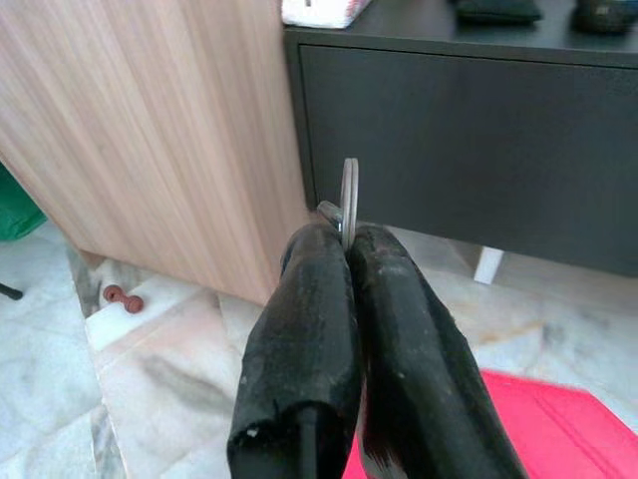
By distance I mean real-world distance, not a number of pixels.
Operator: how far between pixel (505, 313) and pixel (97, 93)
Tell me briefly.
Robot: approx 84.2 centimetres
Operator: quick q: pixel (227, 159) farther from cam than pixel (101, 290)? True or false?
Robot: false
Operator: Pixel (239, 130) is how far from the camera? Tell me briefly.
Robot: The camera is 52.4 centimetres from pixel (239, 130).
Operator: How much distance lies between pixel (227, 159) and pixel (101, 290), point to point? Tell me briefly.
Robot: That's roughly 65.6 centimetres.
